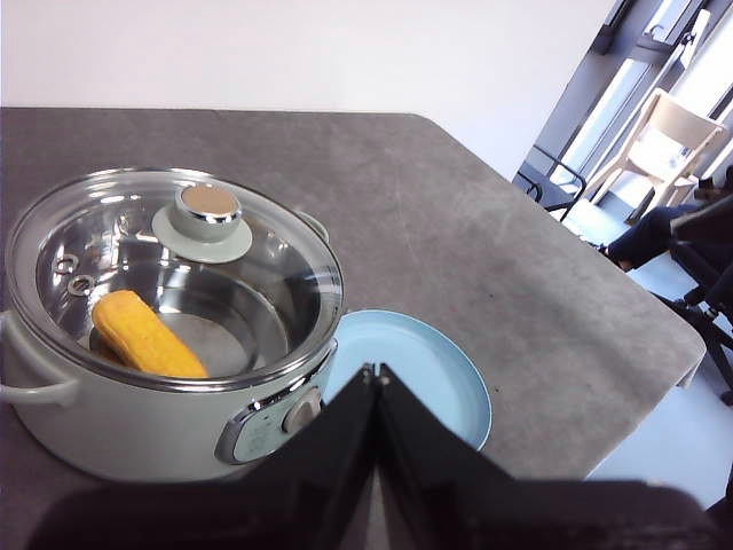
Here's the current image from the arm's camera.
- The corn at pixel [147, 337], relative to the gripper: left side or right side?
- left
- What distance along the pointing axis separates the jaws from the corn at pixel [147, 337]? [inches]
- 9.3 in
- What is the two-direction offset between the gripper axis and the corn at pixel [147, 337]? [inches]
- left: 6.7 in, then down: 4.3 in
